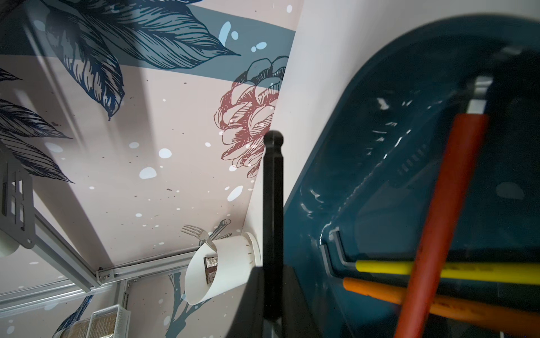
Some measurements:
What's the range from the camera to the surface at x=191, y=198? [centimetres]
47.2 centimeters

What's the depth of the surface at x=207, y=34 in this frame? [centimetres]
26.9 centimeters

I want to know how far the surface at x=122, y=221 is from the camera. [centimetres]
44.7 centimeters

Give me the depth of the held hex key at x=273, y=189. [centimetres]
8.4 centimeters

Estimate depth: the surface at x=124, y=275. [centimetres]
53.1 centimeters

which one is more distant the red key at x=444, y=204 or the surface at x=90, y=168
The surface at x=90, y=168

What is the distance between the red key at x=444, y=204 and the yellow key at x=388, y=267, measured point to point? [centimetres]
7.3 centimeters

